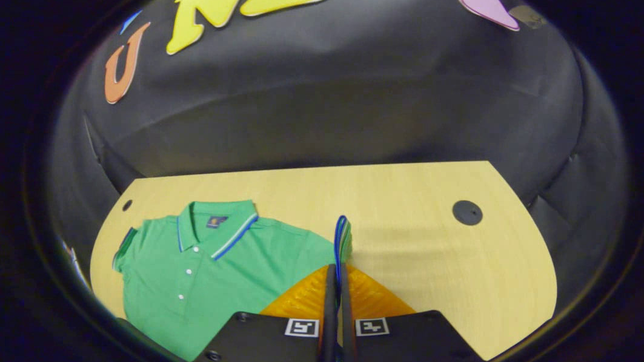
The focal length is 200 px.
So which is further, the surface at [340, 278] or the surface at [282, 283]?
The surface at [282, 283] is further.

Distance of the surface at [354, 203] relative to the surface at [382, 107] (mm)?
Close to 182 mm.

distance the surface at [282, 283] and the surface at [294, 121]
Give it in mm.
It's about 283 mm.

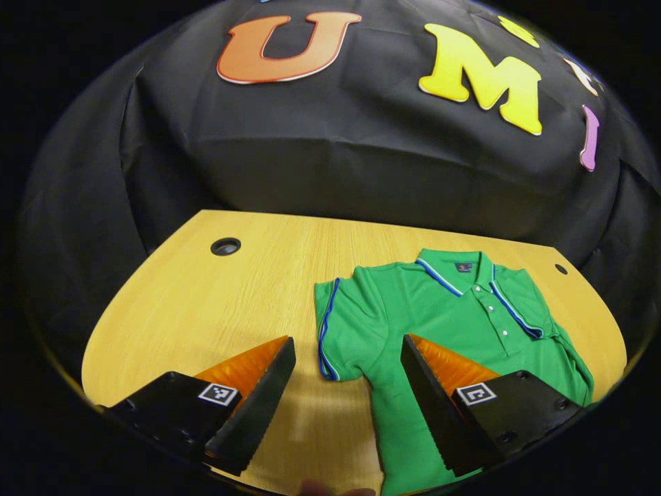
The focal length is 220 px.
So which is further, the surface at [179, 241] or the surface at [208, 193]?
The surface at [208, 193] is further.

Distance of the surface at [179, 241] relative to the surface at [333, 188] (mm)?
Close to 321 mm.

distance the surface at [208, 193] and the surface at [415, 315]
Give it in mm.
It's about 491 mm.

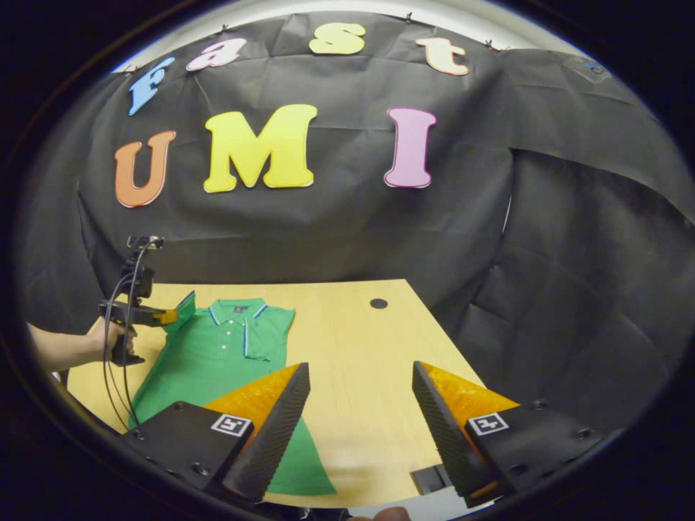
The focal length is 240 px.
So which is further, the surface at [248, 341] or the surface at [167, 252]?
The surface at [167, 252] is further.

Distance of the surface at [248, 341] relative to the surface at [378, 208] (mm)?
Close to 564 mm.

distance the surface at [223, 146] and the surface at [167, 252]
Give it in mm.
It's about 460 mm.

